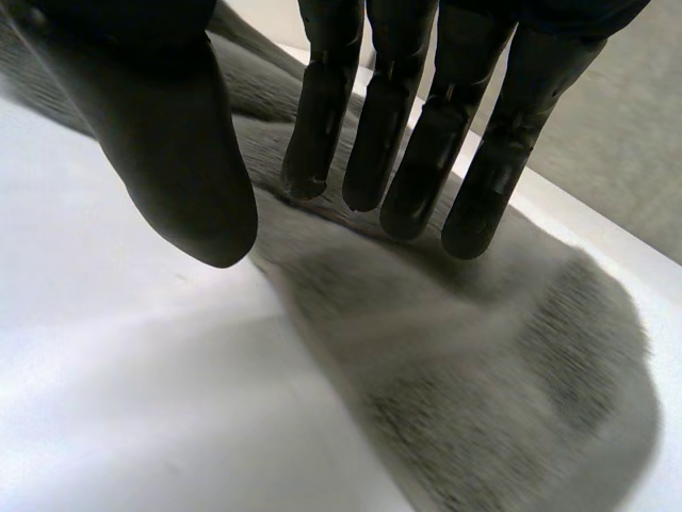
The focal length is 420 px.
* **camera range to the point at (631,67) (cm):** 51.4
* **distance between the point at (656,114) and the point at (619,234) (cm):** 14.9
* **the point at (618,88) camera distance (cm):** 52.7
* **the point at (617,211) to the point at (631,67) dist (cm):** 17.7
* **Euclidean distance the point at (618,88) to the point at (555,113) (cm):** 7.8
* **camera depth of the point at (555,113) (cm):** 58.6
* **the point at (619,234) camera range (cm):** 50.0
